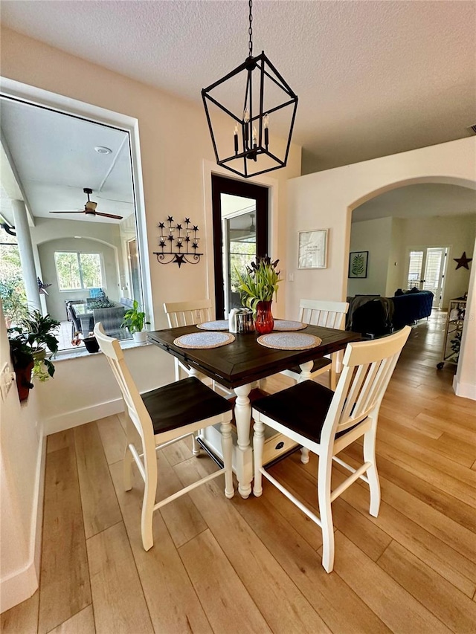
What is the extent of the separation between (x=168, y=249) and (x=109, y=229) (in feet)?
2.06

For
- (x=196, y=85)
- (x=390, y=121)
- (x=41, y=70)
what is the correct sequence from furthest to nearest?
(x=390, y=121) > (x=196, y=85) > (x=41, y=70)

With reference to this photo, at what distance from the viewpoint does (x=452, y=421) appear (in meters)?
2.17

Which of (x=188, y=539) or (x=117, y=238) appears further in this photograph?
(x=117, y=238)

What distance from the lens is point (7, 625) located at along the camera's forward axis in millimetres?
952

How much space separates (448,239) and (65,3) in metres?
9.75

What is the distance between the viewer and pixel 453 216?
24.8 feet

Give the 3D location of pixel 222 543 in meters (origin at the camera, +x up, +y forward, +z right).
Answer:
(-1.10, 1.23, -0.08)

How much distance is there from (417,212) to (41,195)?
8344 millimetres

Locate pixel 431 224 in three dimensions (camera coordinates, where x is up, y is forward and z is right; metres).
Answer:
(2.89, 7.87, 6.00)

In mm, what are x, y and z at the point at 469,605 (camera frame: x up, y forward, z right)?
(-1124, 985, 903)

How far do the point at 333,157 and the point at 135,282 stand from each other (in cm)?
344

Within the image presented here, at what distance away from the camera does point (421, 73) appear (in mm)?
2168

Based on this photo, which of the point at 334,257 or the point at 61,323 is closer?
the point at 61,323

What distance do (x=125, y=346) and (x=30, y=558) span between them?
1561 millimetres

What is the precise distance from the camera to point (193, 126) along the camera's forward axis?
2.58m

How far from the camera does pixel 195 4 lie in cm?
156

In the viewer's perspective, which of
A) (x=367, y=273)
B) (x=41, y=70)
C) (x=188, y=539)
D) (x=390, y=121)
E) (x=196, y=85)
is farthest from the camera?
(x=367, y=273)

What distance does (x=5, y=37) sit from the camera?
1.69 meters

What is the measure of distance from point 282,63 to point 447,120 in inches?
86.7

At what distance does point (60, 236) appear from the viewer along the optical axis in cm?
226

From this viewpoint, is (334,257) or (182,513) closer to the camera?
(182,513)

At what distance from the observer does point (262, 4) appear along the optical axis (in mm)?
1573
